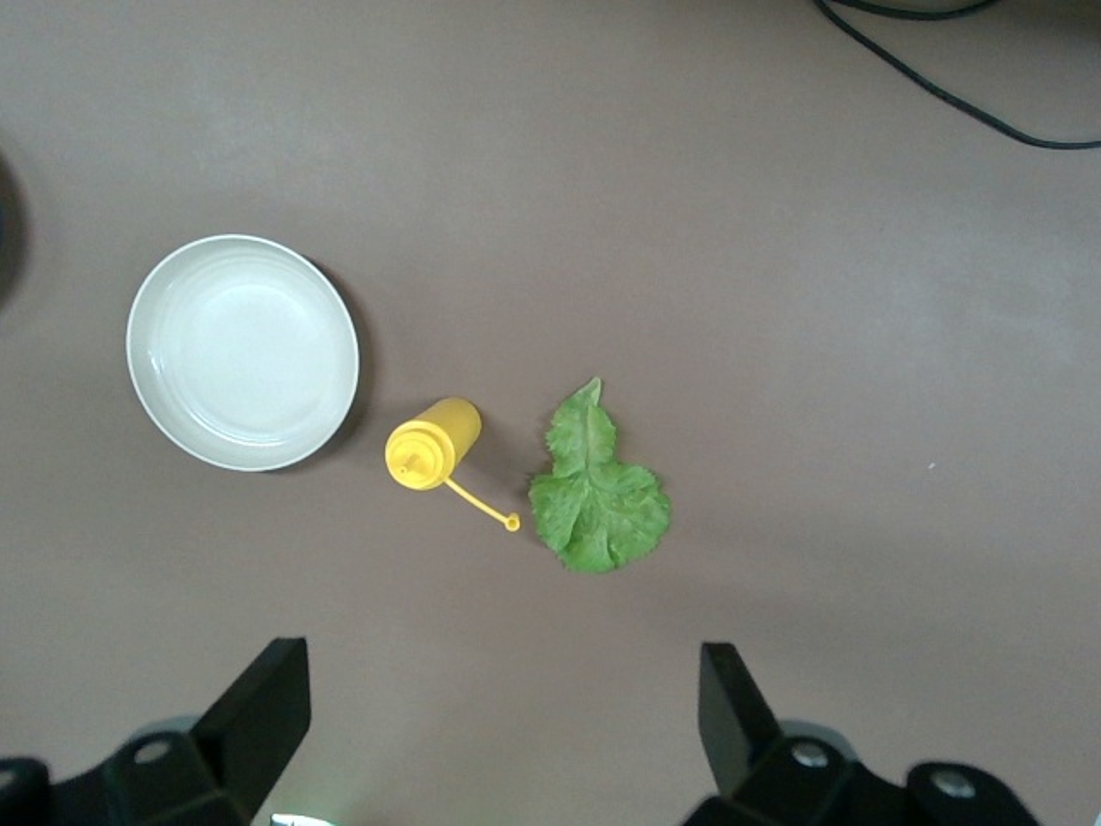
**Question:** check: width of the beige plate at (245, 350) < 10 cm?
1) Yes 2) No
**Answer:** 2

**Question:** Which of the two, the beige plate at (245, 350) or the yellow squeeze bottle at (430, 446), is further from the camera?
1) the yellow squeeze bottle 2) the beige plate
**Answer:** 2

**Question:** What distance is the lettuce leaf at (596, 493) from the camera at?
1) 126.1 cm 2) 57.5 cm 3) 276.6 cm
**Answer:** 2

